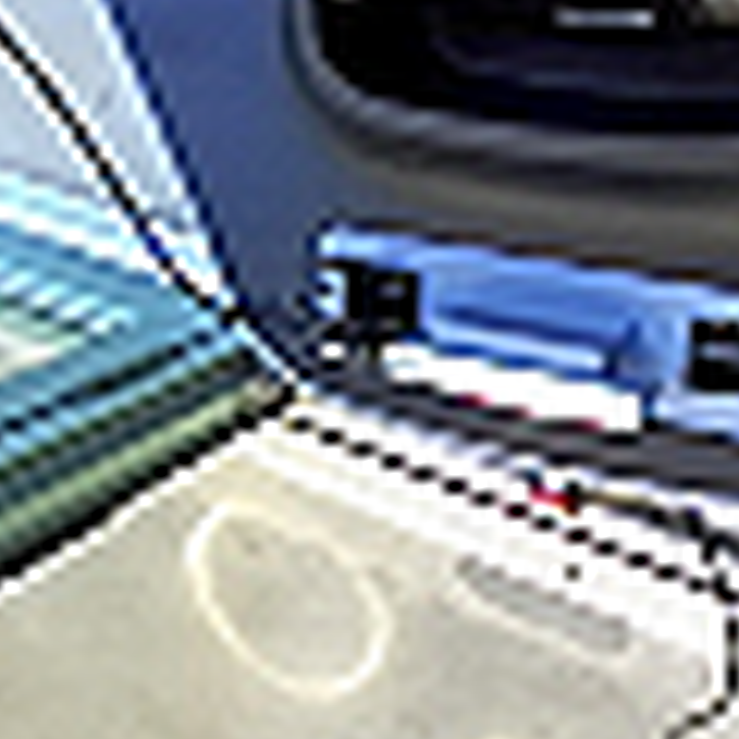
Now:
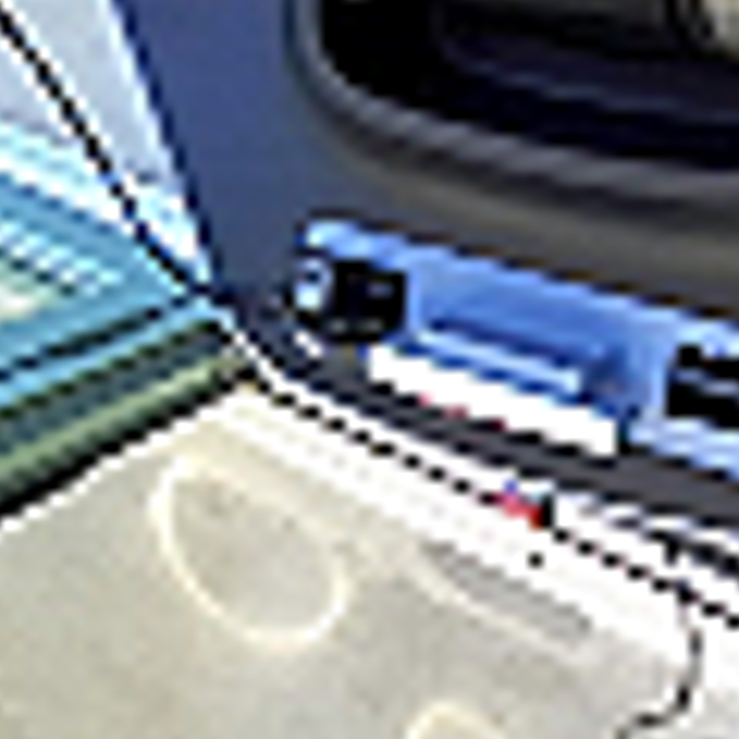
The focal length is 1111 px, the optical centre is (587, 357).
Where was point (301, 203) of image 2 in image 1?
[312, 213]
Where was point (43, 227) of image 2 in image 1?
[64, 277]
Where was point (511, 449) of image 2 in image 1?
[532, 437]
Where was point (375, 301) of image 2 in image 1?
[389, 301]
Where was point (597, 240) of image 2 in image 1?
[603, 220]
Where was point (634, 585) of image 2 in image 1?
[666, 584]
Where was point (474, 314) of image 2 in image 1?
[487, 304]
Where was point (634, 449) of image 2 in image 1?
[658, 425]
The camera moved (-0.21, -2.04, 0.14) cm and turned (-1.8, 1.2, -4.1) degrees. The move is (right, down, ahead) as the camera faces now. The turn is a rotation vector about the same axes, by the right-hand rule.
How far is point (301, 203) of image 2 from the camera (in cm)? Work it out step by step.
Same point in image 1: (312, 213)
Lens distortion: small
Without the rotation = (312, 213) rotated by (1.8, -1.2, 4.1) degrees = (298, 156)
Disparity in y = 156 - 203 = -47 px
Pixels from centre = 156 - 357 = -201 px
Depth = (focal length × move down - pixels from centre × move ahead) / disparity = (1111 × (-2.04) - (-201) × 0.14) / (-47) = (-2266.44 - (-28.14)) / (-47) = -2238.3 / (-47) = 47.6 cm
